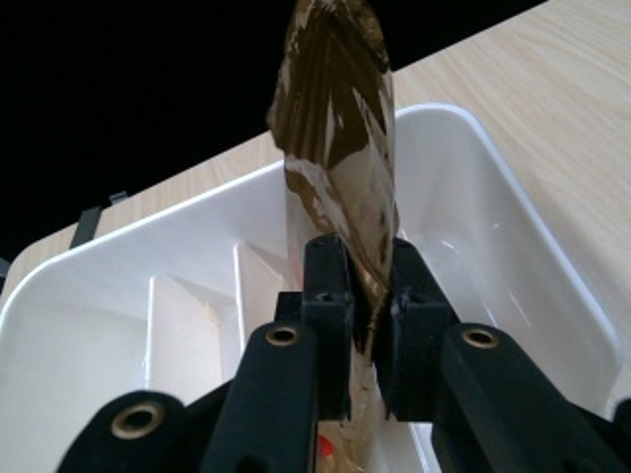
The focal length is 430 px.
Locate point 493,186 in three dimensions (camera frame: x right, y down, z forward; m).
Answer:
(0.071, -0.020, 0.172)

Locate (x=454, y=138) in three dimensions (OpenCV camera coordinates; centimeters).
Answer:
(6.1, -4.3, 18.8)

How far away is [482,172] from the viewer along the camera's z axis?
0.588ft

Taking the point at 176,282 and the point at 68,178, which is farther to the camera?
the point at 68,178

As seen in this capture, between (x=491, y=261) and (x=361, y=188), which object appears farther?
(x=491, y=261)

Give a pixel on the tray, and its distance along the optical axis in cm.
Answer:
(490,198), 18.2 cm

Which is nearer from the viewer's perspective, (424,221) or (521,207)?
(521,207)

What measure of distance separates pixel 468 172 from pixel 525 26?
8.49 inches

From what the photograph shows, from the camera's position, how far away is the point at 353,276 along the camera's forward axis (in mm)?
88

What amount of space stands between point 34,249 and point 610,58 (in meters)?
0.49

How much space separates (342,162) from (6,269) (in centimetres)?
158.7

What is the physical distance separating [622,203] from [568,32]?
160 millimetres

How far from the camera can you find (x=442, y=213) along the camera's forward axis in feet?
0.77

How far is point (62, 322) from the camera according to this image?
0.748 ft

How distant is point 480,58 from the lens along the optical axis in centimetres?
33.1

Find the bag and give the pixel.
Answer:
(336, 129)

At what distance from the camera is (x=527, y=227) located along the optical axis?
0.488 ft

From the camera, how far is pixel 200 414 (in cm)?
6.1

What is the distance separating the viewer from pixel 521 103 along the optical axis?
0.955 feet
